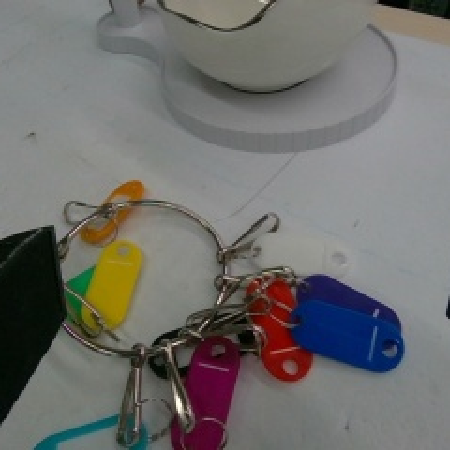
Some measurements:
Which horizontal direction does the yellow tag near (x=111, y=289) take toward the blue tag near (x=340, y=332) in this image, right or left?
right
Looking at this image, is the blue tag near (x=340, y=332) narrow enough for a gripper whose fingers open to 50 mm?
yes
